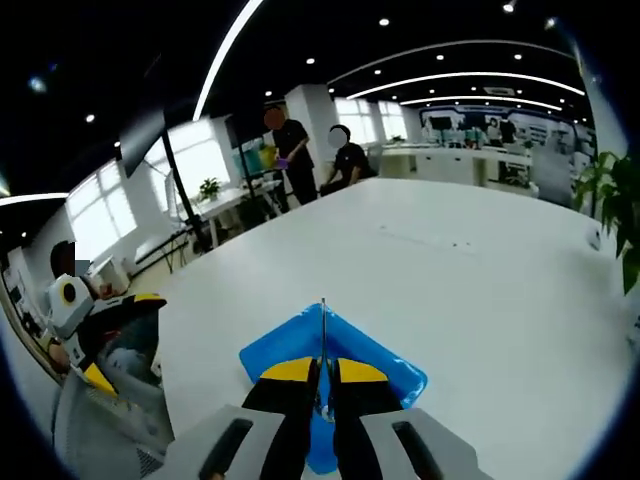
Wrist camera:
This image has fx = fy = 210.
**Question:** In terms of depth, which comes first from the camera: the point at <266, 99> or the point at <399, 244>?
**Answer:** the point at <399, 244>

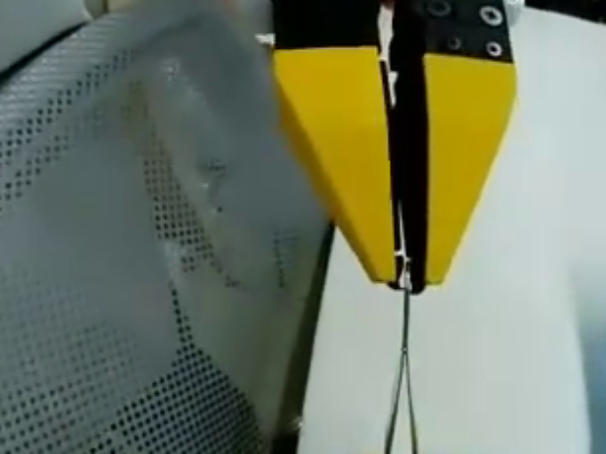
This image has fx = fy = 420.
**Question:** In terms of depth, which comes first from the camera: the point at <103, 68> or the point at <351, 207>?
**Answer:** the point at <351, 207>

